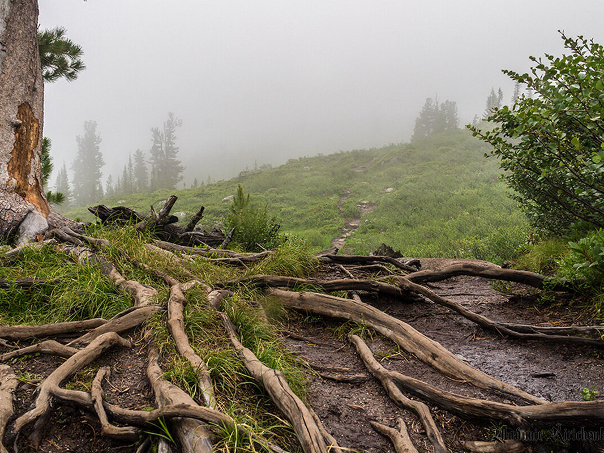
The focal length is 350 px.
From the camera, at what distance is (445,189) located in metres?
30.3

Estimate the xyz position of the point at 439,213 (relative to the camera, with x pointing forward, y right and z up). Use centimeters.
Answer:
(2391, 932, 86)

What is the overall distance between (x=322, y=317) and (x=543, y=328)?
7.94 feet

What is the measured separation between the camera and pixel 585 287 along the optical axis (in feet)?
14.1

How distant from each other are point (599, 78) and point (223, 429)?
4751 mm

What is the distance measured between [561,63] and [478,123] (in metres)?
69.2

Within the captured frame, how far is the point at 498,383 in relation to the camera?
2.81m

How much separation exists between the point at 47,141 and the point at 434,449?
31.9 feet

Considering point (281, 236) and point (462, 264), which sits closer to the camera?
point (462, 264)

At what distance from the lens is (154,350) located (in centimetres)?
280

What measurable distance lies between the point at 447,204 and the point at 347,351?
24.2 m

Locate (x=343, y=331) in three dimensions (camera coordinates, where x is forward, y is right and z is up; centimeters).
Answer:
(416, 49, -126)

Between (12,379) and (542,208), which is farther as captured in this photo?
(542,208)

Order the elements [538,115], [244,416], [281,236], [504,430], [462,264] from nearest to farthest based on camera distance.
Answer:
1. [244,416]
2. [504,430]
3. [538,115]
4. [462,264]
5. [281,236]

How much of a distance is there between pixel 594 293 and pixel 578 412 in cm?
259

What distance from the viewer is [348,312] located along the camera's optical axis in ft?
14.0

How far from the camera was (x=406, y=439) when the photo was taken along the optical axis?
7.23 feet

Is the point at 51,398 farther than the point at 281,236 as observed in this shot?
No

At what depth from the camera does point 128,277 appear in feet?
14.4

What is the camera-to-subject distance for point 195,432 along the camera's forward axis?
1.85 metres

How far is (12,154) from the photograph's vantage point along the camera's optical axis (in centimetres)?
593

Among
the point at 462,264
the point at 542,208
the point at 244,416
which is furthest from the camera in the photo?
the point at 542,208

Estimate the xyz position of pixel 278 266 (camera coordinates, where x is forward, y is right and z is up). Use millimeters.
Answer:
(5418, -381, -628)
